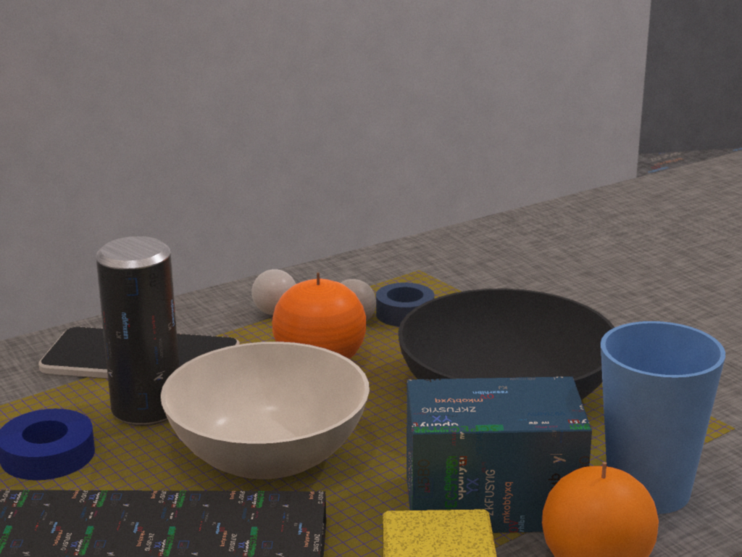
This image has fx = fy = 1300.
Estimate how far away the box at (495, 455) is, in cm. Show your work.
Physical span ≈ 11.5 cm
Edge pixels: (407, 457), (590, 453)
Apparent span = sqrt((590 - 407)^2 + (457 - 453)^2) = 183 px
Depth = focal length * physical span / apparent span = 1300 * 11.5 / 183 = 81.7 cm
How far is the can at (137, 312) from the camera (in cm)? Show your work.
Physical span ≈ 14.0 cm
Edge pixels: (131, 236), (147, 425)
Apparent span = sqrt((147 - 131)^2 + (425 - 236)^2) = 190 px
Depth = focal length * physical span / apparent span = 1300 * 14.0 / 190 = 95.8 cm
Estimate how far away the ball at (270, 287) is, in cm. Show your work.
Physical span ≈ 3.7 cm
Edge pixels: (257, 306), (282, 271)
Apparent span = sqrt((282 - 257)^2 + (306 - 271)^2) = 43 px
Depth = focal length * physical span / apparent span = 1300 * 3.7 / 43 = 111.9 cm
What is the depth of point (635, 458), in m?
0.841
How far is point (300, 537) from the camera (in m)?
0.794
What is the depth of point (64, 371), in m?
1.034
